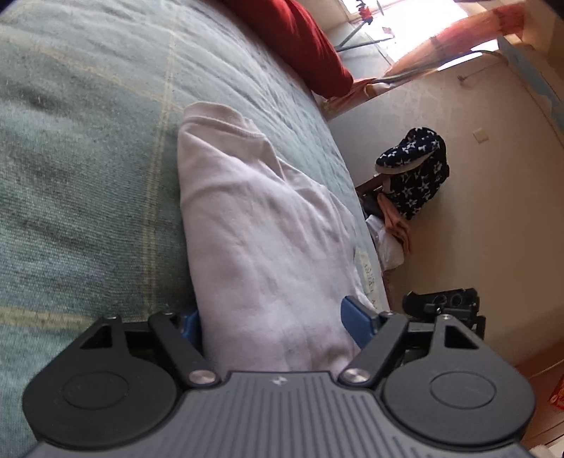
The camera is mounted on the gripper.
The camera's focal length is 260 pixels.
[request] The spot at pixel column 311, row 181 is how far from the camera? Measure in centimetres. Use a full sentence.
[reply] In camera coordinates, the spot at pixel column 311, row 181 has a depth of 26 cm.
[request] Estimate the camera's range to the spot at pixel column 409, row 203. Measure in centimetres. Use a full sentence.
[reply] From the lens, the spot at pixel column 409, row 203 is about 129 cm away.
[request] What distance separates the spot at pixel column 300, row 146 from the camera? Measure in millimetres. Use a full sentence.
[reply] Relative to the camera, the spot at pixel column 300, row 146 sits at a depth of 399 mm.
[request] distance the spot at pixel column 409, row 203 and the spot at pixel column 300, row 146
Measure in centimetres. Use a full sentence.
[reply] The distance of the spot at pixel column 409, row 203 from the spot at pixel column 300, row 146 is about 111 cm.
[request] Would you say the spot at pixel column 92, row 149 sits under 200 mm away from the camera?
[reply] yes
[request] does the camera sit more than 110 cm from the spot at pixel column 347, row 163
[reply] yes
